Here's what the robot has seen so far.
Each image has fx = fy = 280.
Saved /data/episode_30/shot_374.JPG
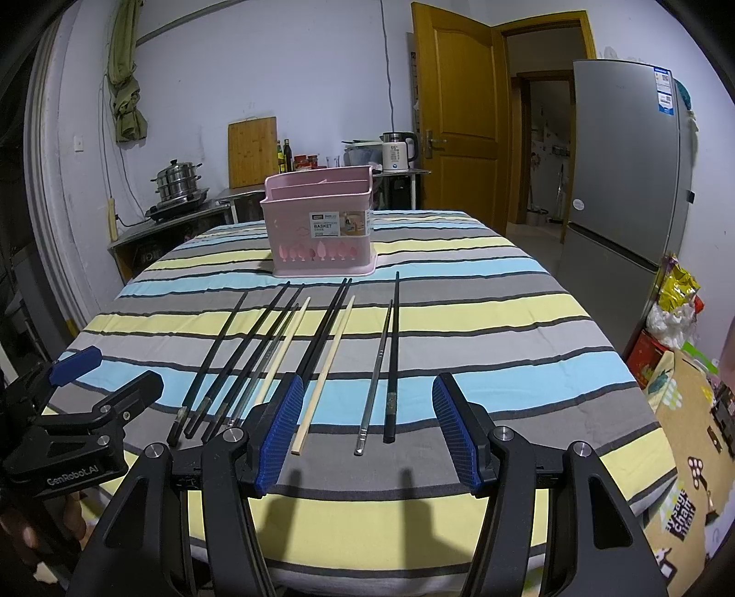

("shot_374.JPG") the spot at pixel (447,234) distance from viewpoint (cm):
49.0
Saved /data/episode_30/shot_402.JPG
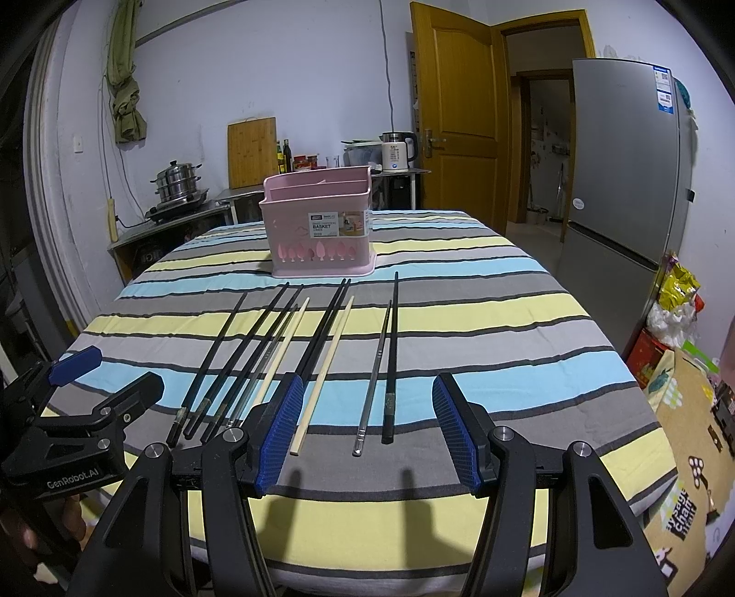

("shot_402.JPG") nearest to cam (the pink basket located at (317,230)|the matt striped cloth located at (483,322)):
matt striped cloth
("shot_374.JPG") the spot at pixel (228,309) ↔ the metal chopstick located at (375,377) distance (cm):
20.9
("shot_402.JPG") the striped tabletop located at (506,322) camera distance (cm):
26.3
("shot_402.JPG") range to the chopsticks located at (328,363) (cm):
23.6
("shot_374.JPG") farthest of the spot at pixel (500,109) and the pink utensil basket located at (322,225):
spot at pixel (500,109)
